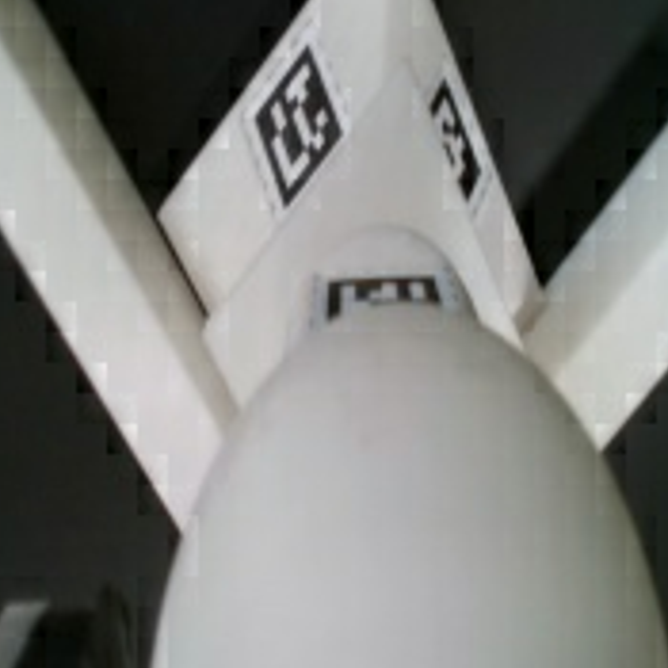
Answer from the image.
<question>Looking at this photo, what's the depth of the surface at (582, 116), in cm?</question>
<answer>18.8</answer>
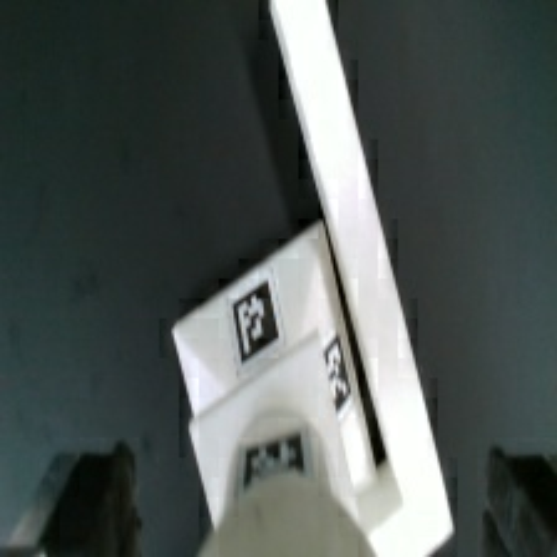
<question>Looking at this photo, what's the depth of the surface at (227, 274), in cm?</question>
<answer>21.3</answer>
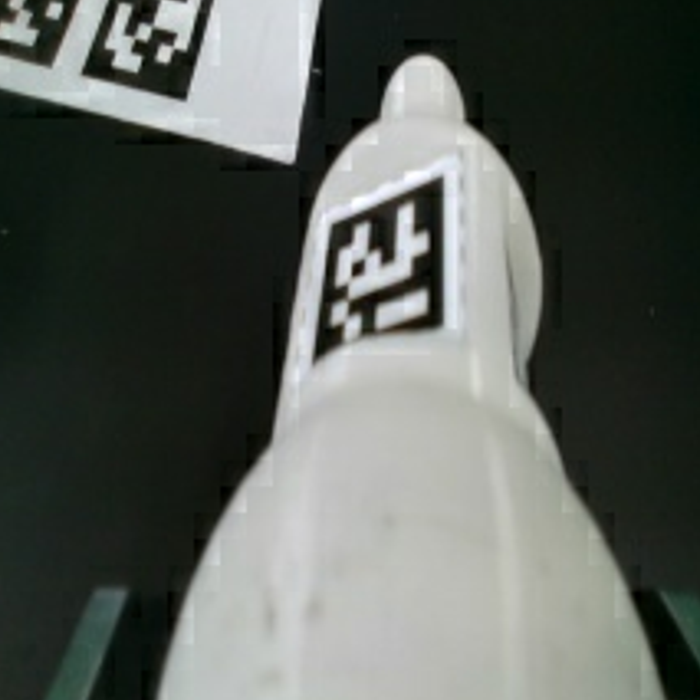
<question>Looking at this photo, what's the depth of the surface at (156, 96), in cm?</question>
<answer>22.0</answer>
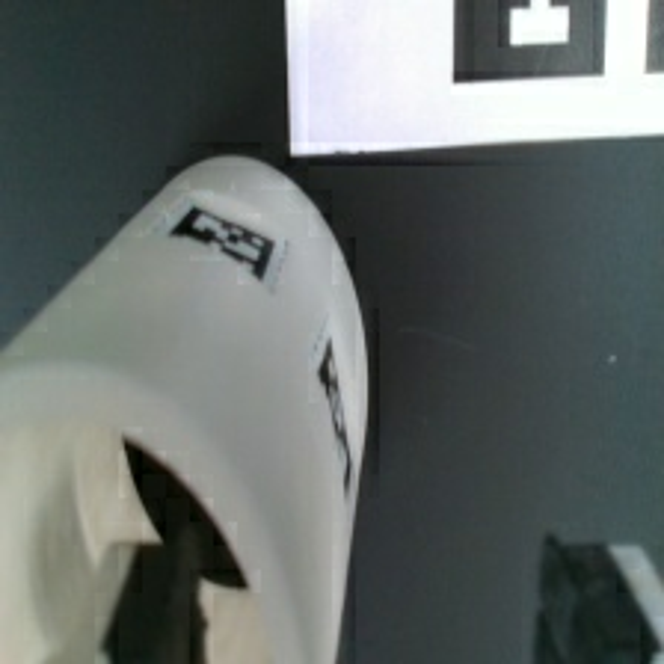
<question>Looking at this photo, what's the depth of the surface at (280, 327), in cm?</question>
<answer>9.4</answer>
